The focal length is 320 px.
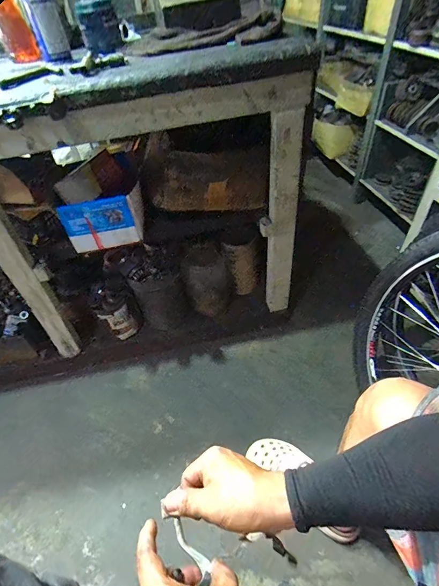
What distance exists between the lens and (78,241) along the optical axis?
0.863 metres

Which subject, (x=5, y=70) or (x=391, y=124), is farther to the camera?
(x=391, y=124)

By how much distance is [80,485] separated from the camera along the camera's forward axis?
885mm

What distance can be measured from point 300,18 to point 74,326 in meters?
2.076

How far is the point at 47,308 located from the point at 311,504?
0.867 metres

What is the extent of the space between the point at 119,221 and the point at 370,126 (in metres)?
1.340

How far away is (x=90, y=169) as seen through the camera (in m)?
0.863

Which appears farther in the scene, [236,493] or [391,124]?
[391,124]

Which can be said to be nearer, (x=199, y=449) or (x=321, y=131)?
(x=199, y=449)

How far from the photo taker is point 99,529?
0.801m

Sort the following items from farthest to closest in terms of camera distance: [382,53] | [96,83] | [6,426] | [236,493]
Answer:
[382,53]
[6,426]
[96,83]
[236,493]

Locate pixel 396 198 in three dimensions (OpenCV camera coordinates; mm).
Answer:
(779, -415, 1444)

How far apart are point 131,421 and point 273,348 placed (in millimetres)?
538

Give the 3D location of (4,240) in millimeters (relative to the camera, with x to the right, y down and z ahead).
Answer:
(-524, -128, 773)

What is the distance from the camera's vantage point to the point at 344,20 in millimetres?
1514

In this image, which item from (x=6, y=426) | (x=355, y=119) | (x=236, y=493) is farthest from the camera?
(x=355, y=119)

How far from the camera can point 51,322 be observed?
98.3cm

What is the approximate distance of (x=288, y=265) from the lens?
105.2 centimetres

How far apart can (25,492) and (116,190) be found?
88.7cm

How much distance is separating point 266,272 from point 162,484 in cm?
69.8

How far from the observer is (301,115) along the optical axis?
2.395 feet

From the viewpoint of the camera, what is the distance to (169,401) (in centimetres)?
102.0

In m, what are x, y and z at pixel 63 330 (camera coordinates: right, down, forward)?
(-0.492, 0.118, 1.009)
